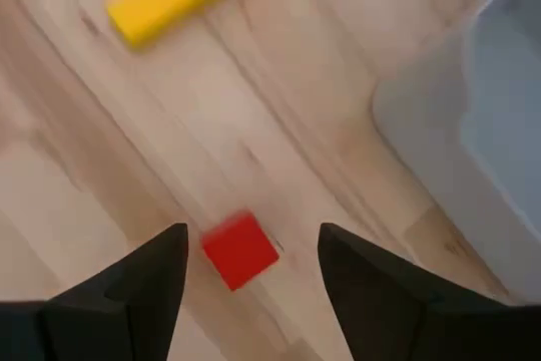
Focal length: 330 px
Operator: From the camera's view, which of right or left makes the statement 'the yellow block at 155,17 lies to the ___ of the small red block at 240,249' untrue?
Robot: Right.
Operator: To stop the yellow block at 155,17 from being pushed sideways into the small red block at 240,249, which side of the yellow block at 155,17 should a stopper go on, left or right, as the camera sees it?
Robot: Right.
